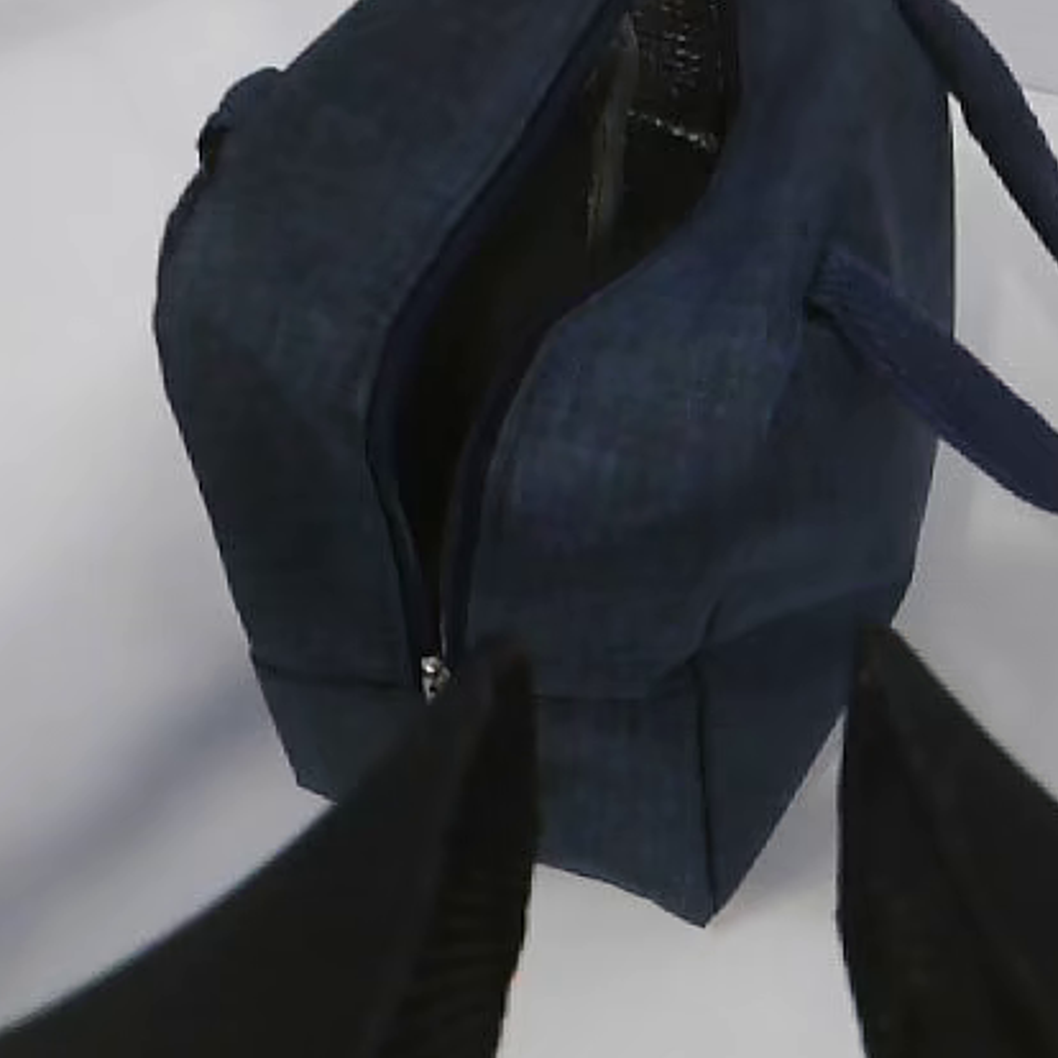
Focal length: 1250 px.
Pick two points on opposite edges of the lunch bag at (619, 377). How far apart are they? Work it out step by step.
True size: about 22.5 cm
Opposite edges: (259, 679), (1000, 60)
Apparent size = sqrt((1000 - 259)^2 + (679 - 60)^2) = 966 px
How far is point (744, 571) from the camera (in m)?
0.23
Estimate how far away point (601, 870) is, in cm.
31.6
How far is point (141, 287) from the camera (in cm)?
51.1
